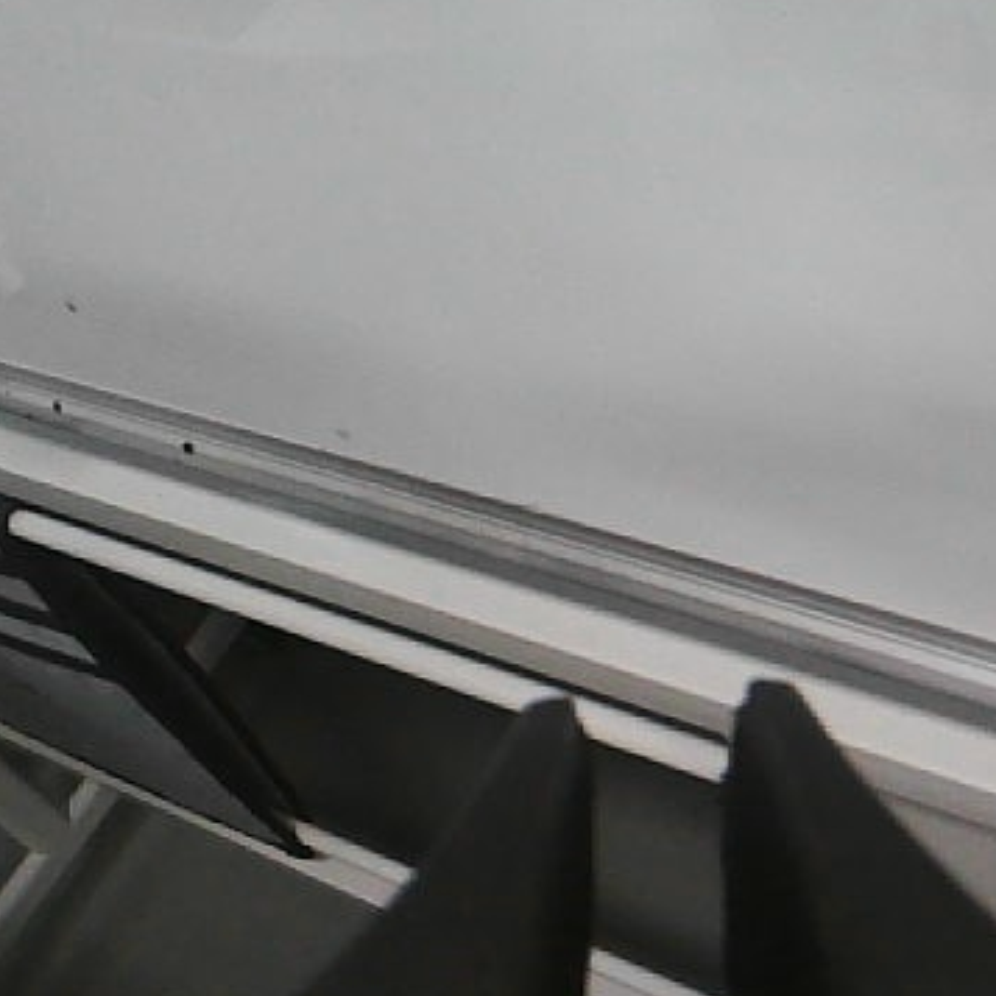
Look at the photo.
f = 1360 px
How far is the whiteboard @ <966, 205> displaced sideways from the gripper fingers?
Answer: Right: 4.2 centimetres.
Along the gripper's own up/down axis, how far is the whiteboard @ <966, 205> from the gripper's pointing line?
Answer: Up: 3.3 centimetres.
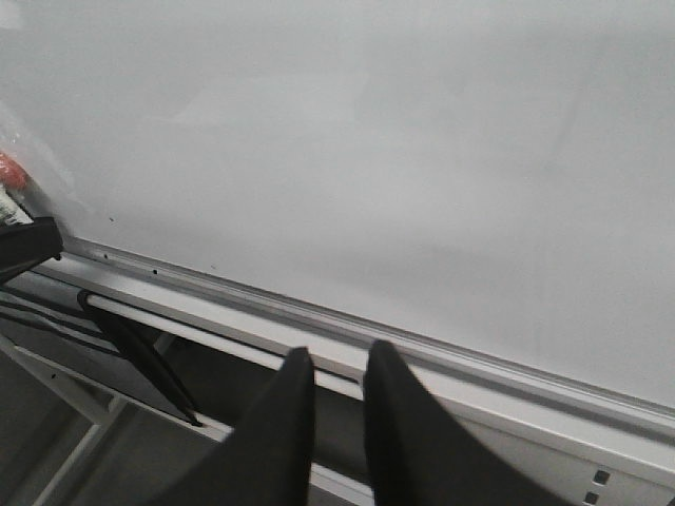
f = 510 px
How far is the whiteboard @ <446, 171> displaced sideways from the gripper fingers?
Answer: Right: 3.8 centimetres.
Along the gripper's own up/down axis, how far is the whiteboard @ <446, 171> from the gripper's pointing line?
Answer: Up: 2.9 centimetres.
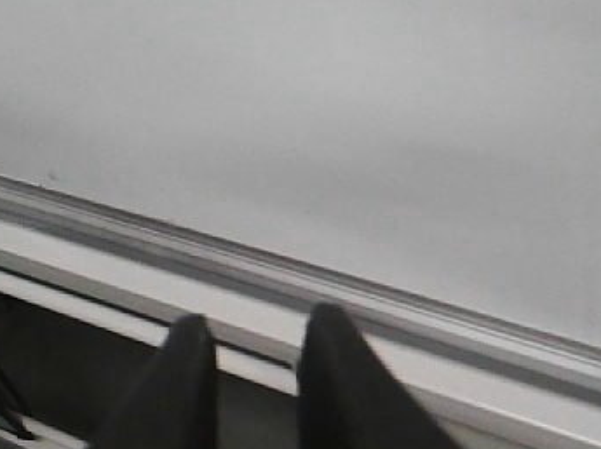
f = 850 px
How far is the whiteboard @ <438, 21> displaced sideways from the gripper fingers?
Answer: Right: 3.9 centimetres.
Along the gripper's own up/down axis, how far is the whiteboard @ <438, 21> from the gripper's pointing line?
Answer: Up: 3.0 centimetres.
